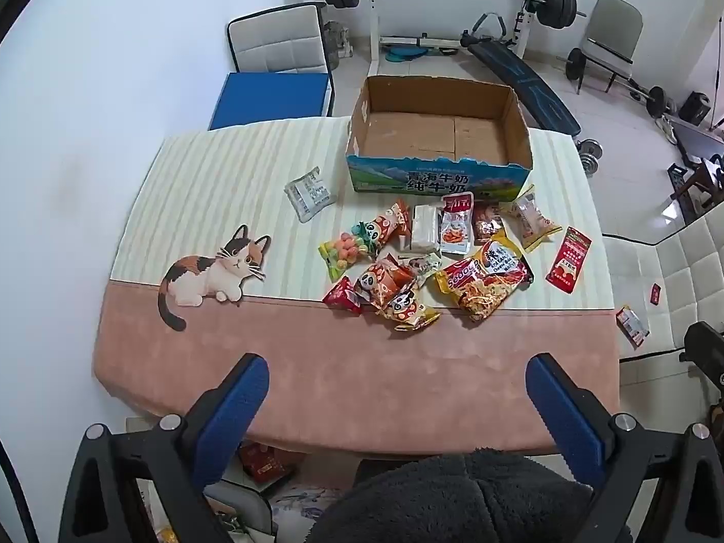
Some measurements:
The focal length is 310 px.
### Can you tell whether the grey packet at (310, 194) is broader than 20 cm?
No

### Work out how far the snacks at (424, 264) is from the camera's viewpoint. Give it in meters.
It's roughly 0.521 m from the lens.

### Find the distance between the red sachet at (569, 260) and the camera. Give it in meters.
Its depth is about 0.548 m.

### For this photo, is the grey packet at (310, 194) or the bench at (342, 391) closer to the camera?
The bench, by the look of it.

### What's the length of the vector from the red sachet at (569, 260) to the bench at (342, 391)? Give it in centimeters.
48.1 cm or so.

